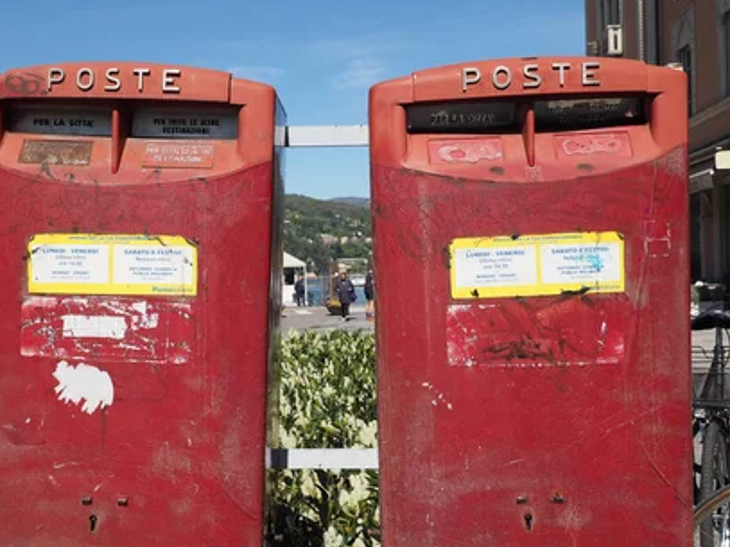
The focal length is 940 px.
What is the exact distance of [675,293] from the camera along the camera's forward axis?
2.13 meters

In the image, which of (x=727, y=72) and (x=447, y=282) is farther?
(x=727, y=72)

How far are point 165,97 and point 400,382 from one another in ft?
2.86

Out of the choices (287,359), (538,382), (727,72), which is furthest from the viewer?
(727,72)

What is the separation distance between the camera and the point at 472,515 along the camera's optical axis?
7.04 feet

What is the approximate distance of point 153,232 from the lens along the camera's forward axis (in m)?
2.19

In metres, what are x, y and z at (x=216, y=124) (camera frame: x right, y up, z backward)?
(-0.36, 0.36, -2.30)

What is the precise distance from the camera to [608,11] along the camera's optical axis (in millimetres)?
31461

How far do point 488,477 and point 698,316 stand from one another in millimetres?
1826

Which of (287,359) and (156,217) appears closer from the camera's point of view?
(156,217)

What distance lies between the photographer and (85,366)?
2.17 m

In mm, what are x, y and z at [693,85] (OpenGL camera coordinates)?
(8545, 4896, -25162)

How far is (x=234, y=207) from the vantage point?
2194 mm

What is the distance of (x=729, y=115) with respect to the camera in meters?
22.2

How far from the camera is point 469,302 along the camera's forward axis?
6.99ft

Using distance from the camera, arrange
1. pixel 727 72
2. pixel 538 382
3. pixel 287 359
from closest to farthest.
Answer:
pixel 538 382, pixel 287 359, pixel 727 72

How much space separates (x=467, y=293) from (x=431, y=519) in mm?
529

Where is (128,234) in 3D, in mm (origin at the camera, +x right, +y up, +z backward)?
(-552, 92, -2186)

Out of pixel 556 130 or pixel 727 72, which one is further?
pixel 727 72

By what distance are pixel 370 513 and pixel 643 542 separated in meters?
1.29

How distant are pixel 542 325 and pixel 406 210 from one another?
15.8 inches

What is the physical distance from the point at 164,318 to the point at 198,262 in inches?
6.0

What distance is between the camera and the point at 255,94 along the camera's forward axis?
7.43 ft
